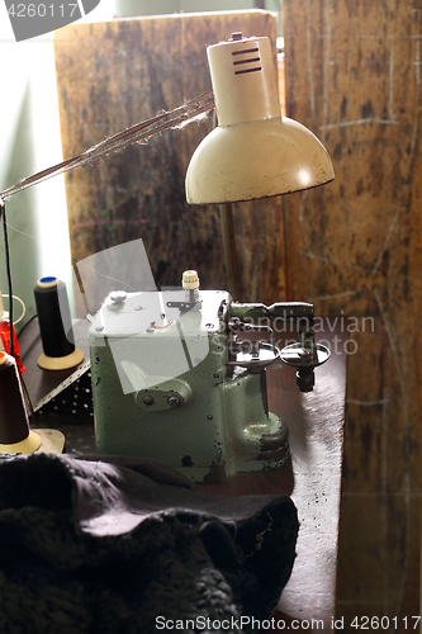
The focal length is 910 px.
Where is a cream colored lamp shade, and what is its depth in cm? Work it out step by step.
Location: (252, 132)
Edges: (237, 33), (261, 197)
Apparent size = sqrt((261 - 237)**2 + (197 - 33)**2) = 166 px
Real size ~ 18.0 cm
Depth = focal length * real size / apparent size = 910 * 18.0 / 166 = 98.7 cm
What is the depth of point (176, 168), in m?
1.492
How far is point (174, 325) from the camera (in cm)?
110.2
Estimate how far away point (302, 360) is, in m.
1.138
